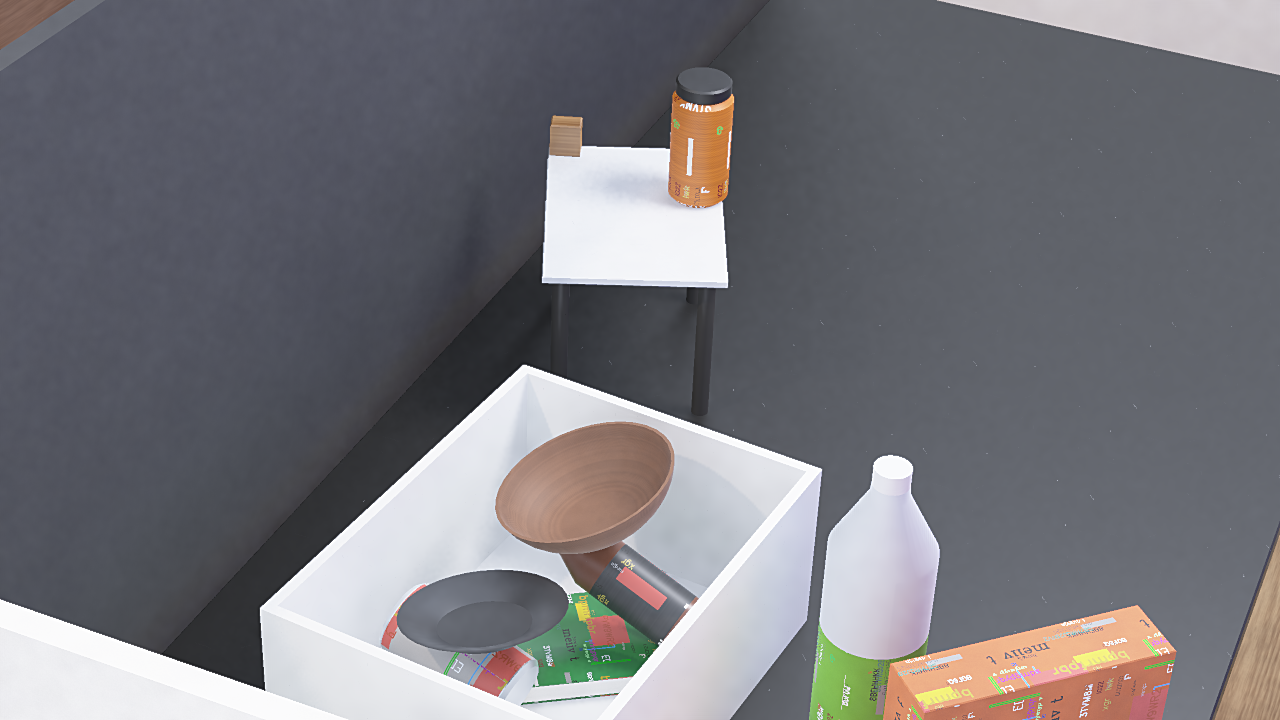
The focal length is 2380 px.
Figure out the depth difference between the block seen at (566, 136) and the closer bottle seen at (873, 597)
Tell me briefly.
Looks like 2.1 ft.

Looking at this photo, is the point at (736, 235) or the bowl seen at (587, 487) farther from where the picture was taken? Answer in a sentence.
My answer is the point at (736, 235).

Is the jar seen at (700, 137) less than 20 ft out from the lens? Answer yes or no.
Yes

